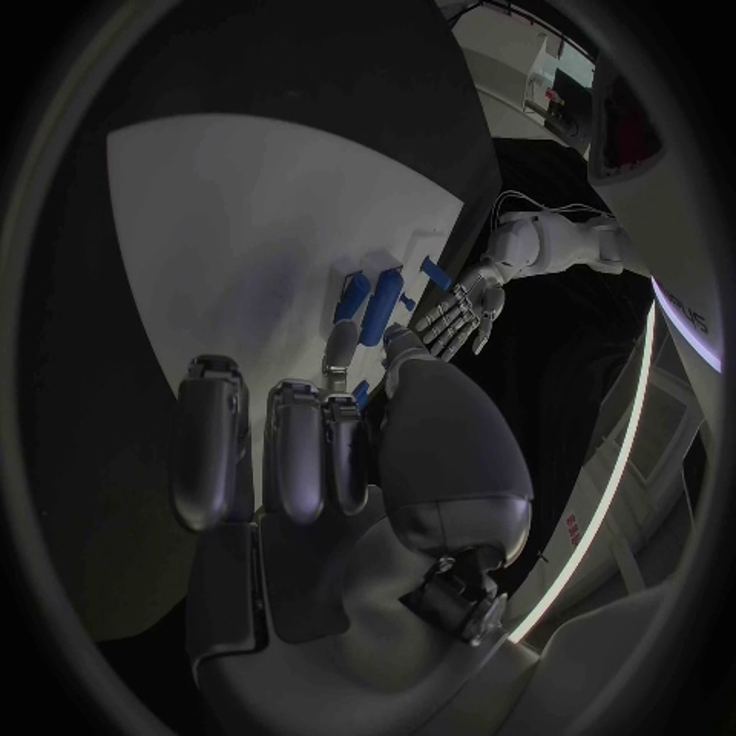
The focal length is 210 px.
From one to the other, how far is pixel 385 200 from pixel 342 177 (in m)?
0.049

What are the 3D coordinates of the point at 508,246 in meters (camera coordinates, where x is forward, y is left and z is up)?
(0.317, -0.283, 0.188)

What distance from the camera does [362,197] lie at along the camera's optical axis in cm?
11.5

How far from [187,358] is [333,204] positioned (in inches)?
3.97

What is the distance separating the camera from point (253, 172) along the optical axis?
61mm

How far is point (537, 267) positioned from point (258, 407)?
524mm

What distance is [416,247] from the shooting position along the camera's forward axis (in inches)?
8.48

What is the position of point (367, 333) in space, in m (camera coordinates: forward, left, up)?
(0.182, -0.005, 0.024)

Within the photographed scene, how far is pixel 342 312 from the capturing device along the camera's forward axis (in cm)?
15.4

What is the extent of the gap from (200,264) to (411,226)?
0.182 meters

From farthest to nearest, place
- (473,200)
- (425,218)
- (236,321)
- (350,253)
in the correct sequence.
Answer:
(473,200) → (425,218) → (350,253) → (236,321)

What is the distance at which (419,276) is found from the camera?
27.5cm

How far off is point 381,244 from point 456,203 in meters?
0.177

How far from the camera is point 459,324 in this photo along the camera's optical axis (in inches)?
14.69

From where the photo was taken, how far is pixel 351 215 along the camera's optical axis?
11.8 centimetres

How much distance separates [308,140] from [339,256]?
6.7cm

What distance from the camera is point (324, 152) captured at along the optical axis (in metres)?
0.078

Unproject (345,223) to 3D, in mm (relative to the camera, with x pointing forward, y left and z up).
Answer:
(118, 10, 72)

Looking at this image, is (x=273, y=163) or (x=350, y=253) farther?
(x=350, y=253)

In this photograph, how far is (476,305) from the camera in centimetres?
37.3

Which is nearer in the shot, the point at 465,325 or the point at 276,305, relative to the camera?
the point at 276,305

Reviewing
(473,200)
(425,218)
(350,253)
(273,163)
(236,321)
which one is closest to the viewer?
(273,163)

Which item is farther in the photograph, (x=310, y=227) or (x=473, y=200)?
(x=473, y=200)
